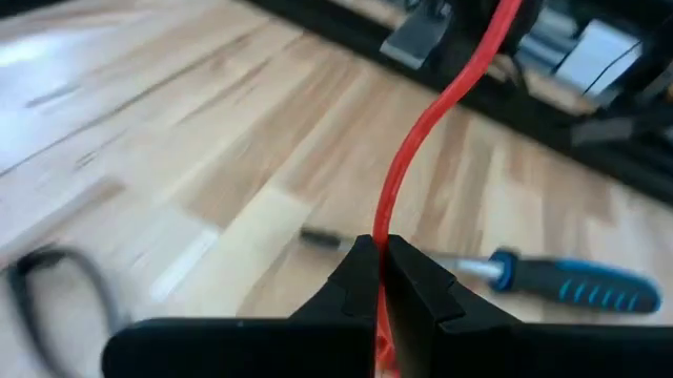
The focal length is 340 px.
Input: Between pixel column 160, row 245 and pixel column 219, row 171, what's closest to the camera? Return JSON.
Output: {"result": "pixel column 160, row 245"}
Input: Guess how far pixel column 403, row 277 is from the lens. Use centimeters. Return JSON.
Output: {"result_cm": 7.4}
Input: Which lies at a shorter distance from the camera: pixel column 548, row 224 or pixel column 392, row 29? Return JSON.
Output: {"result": "pixel column 548, row 224"}
Input: whats closer to the camera pixel column 382, row 24 or pixel column 204, row 67
Return JSON.
Output: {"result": "pixel column 204, row 67"}
